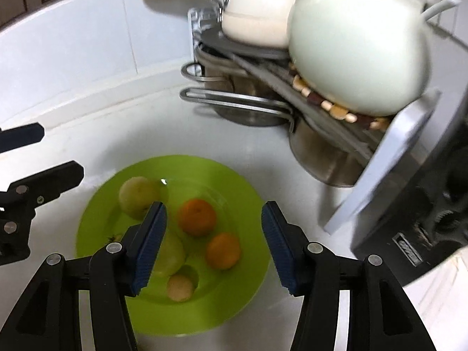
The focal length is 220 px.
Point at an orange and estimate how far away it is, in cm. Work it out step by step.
Position in the image: (196, 215)
Endpoints: (183, 231), (210, 204)
Size in pixels = √((210 - 183)² + (231 - 204)²) = 38 px
Actual size ≈ 3.8 cm
Depth = focal length × actual size / size in pixels = 220 × 3.8 / 38 = 22.0 cm
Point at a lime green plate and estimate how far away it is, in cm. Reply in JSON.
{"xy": [221, 293], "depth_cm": 16.7}
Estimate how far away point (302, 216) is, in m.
0.237
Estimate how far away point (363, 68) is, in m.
0.123
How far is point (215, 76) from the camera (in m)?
0.307
